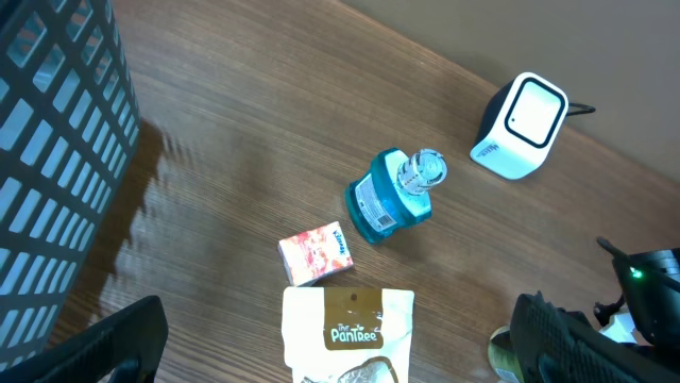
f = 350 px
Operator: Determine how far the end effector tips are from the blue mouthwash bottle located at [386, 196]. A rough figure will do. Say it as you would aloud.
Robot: Twenty-three centimetres.
